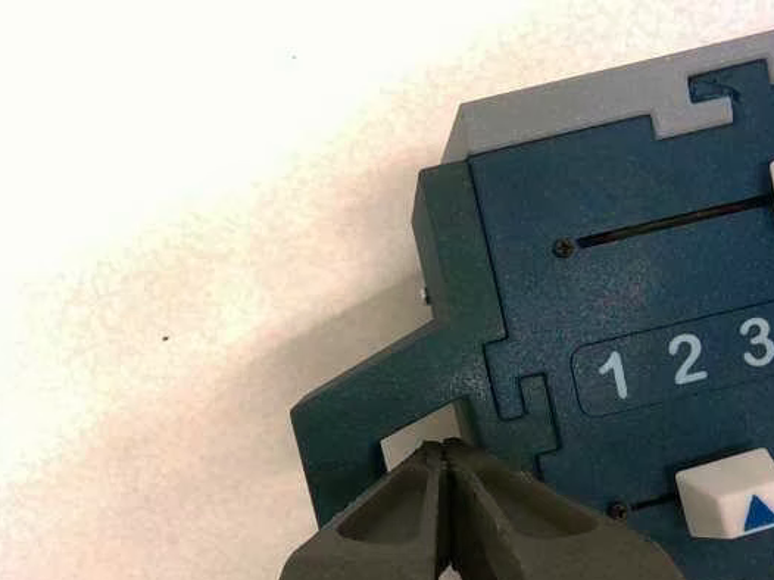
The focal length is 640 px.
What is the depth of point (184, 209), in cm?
19.4
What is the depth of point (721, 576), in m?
0.140
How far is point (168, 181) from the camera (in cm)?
19.3
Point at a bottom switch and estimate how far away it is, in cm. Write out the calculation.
Location: (735, 492)
Endpoints: (724, 458), (746, 533)
Size in the image = sqrt((746 - 724)^2 + (533 - 458)^2) = 78 px
True size: about 1.6 cm
Depth = focal length * true size / size in the image = 640 * 1.6 / 78 = 13.1 cm
